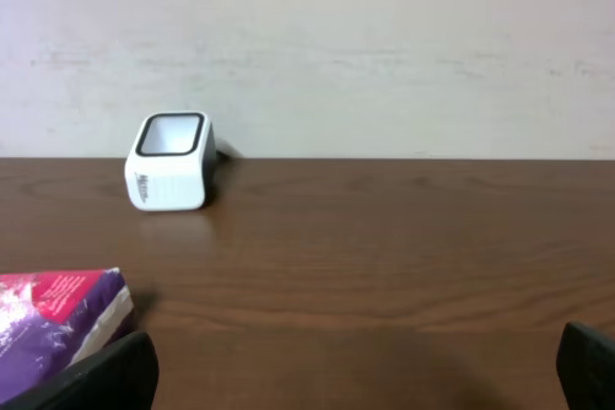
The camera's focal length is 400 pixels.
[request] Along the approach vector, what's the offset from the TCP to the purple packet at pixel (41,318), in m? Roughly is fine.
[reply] ~0.13m
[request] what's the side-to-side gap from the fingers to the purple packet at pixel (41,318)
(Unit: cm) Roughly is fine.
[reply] left: 20cm
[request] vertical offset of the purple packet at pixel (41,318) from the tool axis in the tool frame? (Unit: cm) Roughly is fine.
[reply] down: 9cm
